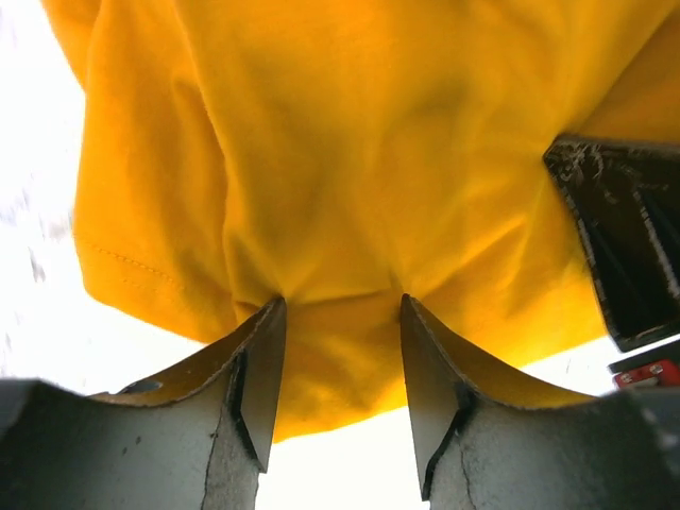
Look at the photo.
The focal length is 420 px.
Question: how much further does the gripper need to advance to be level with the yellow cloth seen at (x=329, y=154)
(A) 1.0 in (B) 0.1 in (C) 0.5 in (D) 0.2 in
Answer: (A) 1.0 in

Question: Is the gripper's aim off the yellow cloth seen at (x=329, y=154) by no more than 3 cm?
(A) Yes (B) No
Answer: (B) No

